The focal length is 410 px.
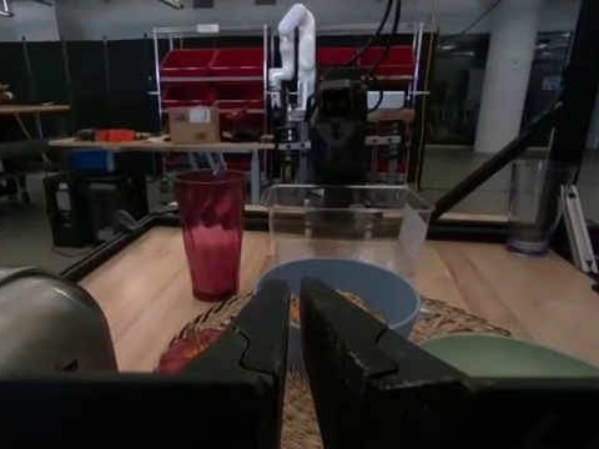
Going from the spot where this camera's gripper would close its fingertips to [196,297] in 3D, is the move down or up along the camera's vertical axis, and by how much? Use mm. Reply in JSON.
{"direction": "down", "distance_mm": 75}

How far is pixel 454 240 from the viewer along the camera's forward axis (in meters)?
0.76

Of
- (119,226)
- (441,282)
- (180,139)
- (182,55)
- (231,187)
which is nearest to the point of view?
(231,187)

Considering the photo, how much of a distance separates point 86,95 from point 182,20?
58.55 inches

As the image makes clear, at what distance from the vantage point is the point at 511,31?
5061 mm

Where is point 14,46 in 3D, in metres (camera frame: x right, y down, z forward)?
(-3.580, -2.240, 4.749)

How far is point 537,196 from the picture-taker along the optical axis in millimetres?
643

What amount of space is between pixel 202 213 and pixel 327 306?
401mm

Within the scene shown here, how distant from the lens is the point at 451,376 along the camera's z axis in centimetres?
5.9

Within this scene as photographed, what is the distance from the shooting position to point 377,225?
23.84 inches

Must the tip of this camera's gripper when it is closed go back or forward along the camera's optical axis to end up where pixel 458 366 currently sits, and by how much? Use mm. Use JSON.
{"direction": "forward", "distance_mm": 269}

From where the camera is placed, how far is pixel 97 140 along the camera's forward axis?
300.1 cm

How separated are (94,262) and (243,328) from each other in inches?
23.82

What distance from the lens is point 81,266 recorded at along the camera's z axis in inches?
22.34

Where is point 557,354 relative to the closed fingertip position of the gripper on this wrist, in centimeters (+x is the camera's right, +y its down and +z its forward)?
(22.4, 9.4, 26.1)

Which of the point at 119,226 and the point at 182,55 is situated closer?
the point at 119,226

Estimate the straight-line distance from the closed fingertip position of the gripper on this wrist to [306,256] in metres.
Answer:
0.53

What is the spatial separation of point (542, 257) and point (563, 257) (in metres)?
0.04

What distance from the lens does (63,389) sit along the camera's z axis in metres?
0.03

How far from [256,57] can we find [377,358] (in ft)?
14.53

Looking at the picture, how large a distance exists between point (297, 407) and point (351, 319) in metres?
0.28

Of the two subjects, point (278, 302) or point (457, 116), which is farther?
point (457, 116)

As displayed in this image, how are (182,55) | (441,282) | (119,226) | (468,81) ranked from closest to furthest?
(441,282) → (119,226) → (182,55) → (468,81)

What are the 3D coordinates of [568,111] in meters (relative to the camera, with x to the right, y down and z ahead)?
(0.417, -0.176, 0.666)

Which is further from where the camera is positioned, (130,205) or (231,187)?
(130,205)

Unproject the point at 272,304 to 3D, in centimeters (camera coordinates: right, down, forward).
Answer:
(-0.6, 1.7, 8.5)

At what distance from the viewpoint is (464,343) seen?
0.39m
